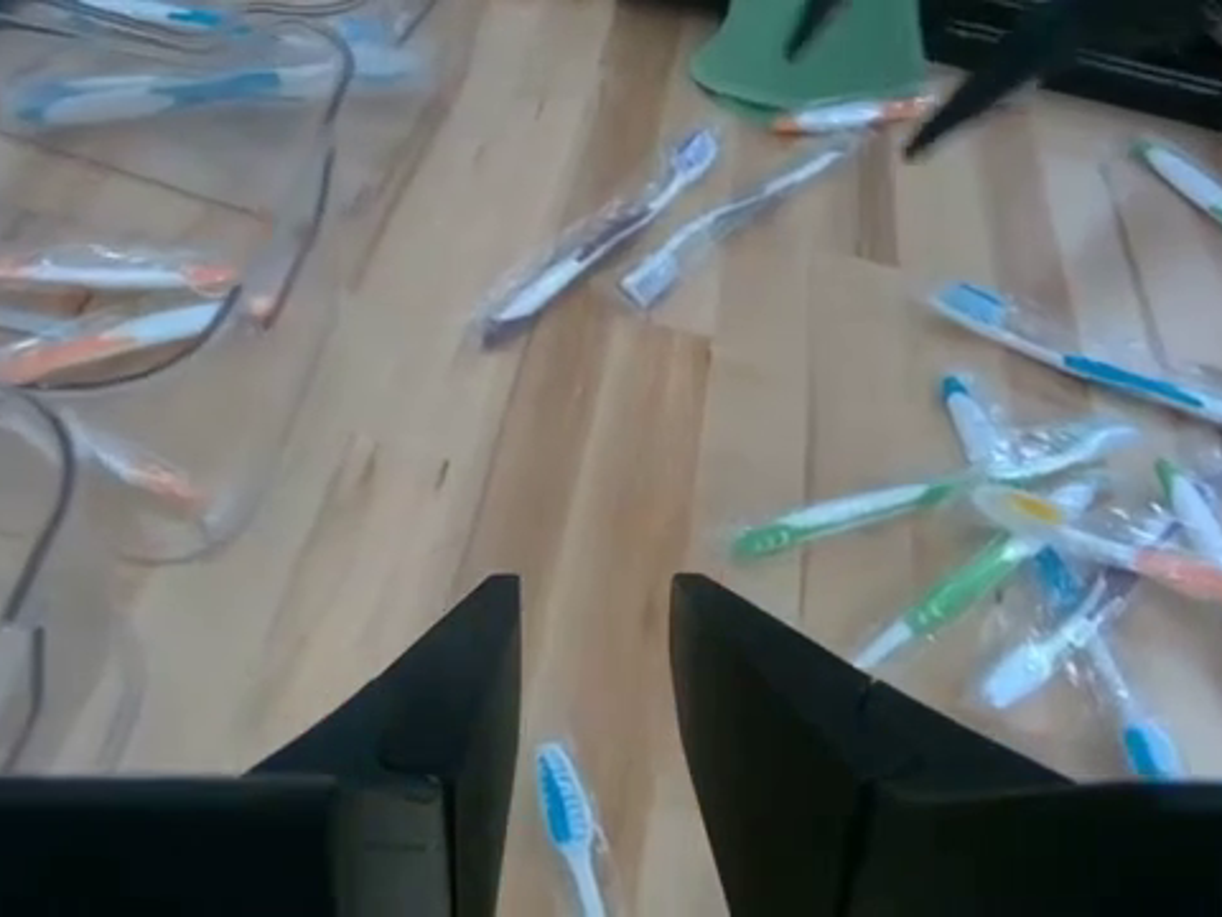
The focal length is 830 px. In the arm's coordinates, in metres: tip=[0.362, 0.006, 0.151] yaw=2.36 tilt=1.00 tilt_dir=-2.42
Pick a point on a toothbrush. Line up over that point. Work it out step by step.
Toothbrush: at (563, 801)
Spot straight below the gripper: (512, 867)
Gap right in the image ≈ 0.013 m
Gap up in the image ≈ 0.016 m
Image right, in the arm's axes = (cos(yaw), sin(yaw)) = (cos(2.36), sin(2.36)) = (-0.710, 0.704)
Image up, in the arm's axes = (-sin(yaw), cos(yaw)) = (-0.704, -0.710)
Move = gap right * image right + gap up * image up = 0.013 * (-0.710, 0.704) + 0.016 * (-0.704, -0.710) = (-0.020, -0.002) m
New position = tip + move = (0.362, 0.006) + (-0.020, -0.002) = (0.342, 0.004) m
Length of the move = sqrt((-0.020)^2 + (-0.002)^2) = 0.02010 m
Lined up before the move (within 0.02 m)? 0.02010 >= 0.02, so no
